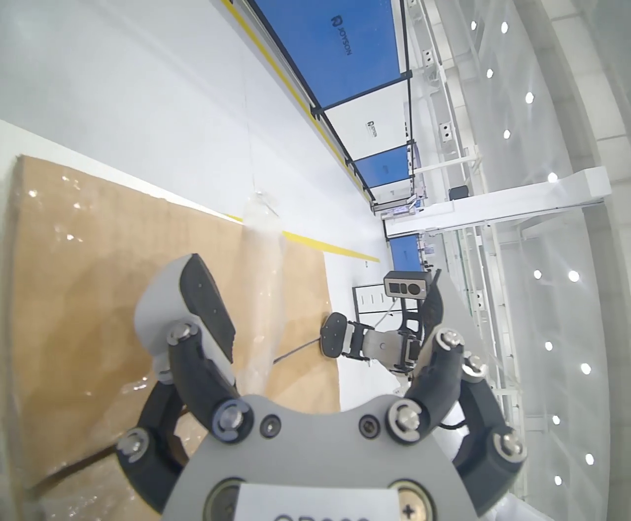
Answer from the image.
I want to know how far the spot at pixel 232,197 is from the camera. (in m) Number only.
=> 1.27
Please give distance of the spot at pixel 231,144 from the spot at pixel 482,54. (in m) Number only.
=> 6.78
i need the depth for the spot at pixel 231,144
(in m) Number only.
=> 1.33
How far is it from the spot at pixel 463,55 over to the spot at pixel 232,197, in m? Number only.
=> 6.83
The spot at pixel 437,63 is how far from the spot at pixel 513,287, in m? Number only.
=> 5.44
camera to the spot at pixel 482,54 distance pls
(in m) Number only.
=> 4.87
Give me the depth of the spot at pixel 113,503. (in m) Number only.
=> 0.09
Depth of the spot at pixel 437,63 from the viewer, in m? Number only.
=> 4.69
